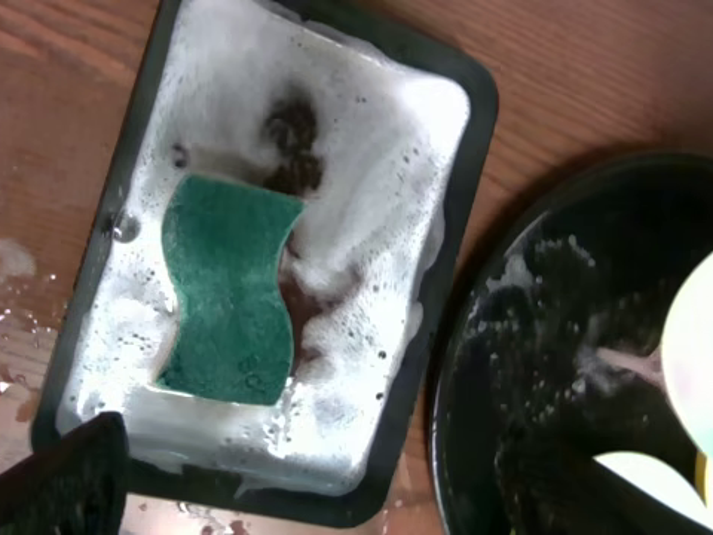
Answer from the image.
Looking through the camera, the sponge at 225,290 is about 24.6 centimeters away.
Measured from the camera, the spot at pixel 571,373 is 34.5 centimeters away.
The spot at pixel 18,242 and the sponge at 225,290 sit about 11.3 centimeters from each other.
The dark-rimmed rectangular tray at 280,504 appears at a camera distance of 26.1 centimeters.
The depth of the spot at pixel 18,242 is 23.8 centimeters.
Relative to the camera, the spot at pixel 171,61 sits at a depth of 24.9 centimeters.
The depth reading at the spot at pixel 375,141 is 28.8 centimeters.
